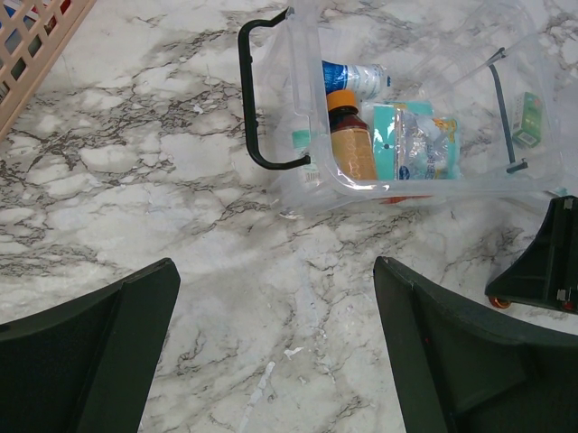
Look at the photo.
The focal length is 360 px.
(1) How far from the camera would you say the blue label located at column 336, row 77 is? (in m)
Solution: I'd say 0.318 m.
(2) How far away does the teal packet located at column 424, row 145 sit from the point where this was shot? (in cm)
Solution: About 33.2 cm from the camera.
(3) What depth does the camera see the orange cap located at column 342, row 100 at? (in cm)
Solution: It's 31.8 cm away.
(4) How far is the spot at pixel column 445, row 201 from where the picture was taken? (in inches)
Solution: Around 15.2 in.
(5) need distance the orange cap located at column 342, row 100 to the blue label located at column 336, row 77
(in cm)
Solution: That's roughly 2.2 cm.
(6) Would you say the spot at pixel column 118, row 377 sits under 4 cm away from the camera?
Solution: Nope.
